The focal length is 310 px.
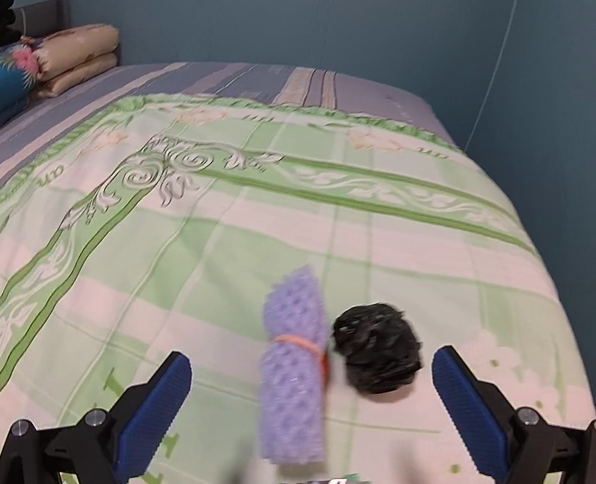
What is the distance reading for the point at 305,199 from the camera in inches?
15.63

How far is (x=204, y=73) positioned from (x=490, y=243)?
4.133ft

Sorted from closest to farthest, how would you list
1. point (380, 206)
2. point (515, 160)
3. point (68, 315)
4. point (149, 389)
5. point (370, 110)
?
point (149, 389) → point (68, 315) → point (380, 206) → point (370, 110) → point (515, 160)

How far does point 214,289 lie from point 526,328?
32.6 centimetres

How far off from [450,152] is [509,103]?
0.900m

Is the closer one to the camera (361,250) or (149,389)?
(149,389)

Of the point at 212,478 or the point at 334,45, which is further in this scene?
the point at 334,45

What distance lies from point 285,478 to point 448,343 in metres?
0.186

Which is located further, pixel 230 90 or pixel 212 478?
pixel 230 90

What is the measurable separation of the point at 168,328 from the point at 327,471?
17.0 cm

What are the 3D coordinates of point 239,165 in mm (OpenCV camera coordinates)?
(-88, -115, 444)

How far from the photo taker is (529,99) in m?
0.870

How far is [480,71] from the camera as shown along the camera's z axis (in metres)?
1.173

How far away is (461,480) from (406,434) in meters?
0.061

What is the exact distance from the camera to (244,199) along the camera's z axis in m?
0.380

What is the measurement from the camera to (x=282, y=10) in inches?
46.75

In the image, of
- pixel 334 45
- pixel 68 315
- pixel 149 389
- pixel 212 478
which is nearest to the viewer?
pixel 149 389

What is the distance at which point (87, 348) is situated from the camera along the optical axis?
206mm

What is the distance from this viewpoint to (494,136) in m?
1.168

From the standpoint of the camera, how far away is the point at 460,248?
34.1cm

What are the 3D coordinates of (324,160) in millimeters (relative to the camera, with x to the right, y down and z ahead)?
(40, -128, 471)

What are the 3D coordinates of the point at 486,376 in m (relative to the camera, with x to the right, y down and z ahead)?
(0.169, 0.118, 0.216)

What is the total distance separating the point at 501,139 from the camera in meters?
1.098
